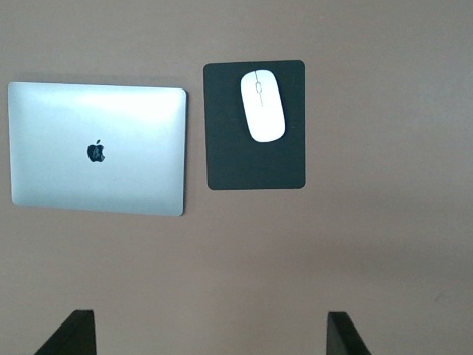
**Question:** Camera-frame coordinates of the mouse (x forward, y left, z up), in centimetres?
**Answer:** (61.8, -3.9, 14.3)

**Question:** Can you work out the 3D position of the silver laptop relative to the camera? Please use x forward, y left, z up and give the numbers in centimetres.
**Answer:** (66.5, 23.7, 6.0)

